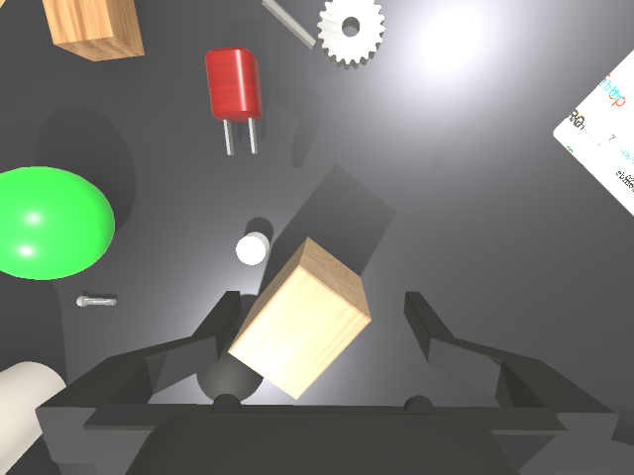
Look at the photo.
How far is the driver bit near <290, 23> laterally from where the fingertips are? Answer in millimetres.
left: 16 millimetres
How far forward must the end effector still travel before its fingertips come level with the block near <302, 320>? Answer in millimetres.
13 millimetres
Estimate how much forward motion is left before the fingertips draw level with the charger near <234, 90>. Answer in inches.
2 inches
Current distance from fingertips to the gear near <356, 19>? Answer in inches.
5 inches
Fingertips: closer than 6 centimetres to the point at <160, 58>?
no
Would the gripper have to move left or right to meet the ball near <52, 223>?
left
